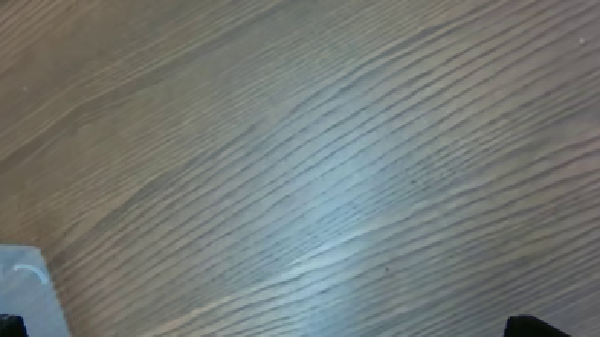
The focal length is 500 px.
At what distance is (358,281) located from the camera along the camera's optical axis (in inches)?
15.69

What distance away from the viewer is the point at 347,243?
403 millimetres

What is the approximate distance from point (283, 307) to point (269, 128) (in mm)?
149

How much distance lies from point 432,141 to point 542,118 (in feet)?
0.265

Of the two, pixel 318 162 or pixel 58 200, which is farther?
pixel 58 200

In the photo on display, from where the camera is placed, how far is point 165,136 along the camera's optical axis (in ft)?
1.448

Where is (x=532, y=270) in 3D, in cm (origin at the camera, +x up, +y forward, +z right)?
(-7.5, 37.8, 16.9)

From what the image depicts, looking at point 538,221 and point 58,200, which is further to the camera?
point 58,200

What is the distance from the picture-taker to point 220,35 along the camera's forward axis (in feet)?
1.450

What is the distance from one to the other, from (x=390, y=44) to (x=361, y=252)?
0.171 metres

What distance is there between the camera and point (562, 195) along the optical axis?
1.246ft

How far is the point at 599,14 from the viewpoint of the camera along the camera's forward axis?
388mm

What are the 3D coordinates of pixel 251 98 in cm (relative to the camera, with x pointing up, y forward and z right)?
(6.1, 43.1, -4.3)

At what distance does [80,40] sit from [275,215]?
0.261 meters

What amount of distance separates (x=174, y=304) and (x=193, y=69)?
21.0cm

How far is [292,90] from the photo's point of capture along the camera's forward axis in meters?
0.425

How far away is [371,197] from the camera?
0.404 meters

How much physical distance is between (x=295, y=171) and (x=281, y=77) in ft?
0.273

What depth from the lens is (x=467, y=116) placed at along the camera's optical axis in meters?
0.397

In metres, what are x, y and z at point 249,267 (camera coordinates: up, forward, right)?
(-0.083, 0.415, -0.043)

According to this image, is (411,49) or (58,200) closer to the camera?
(411,49)
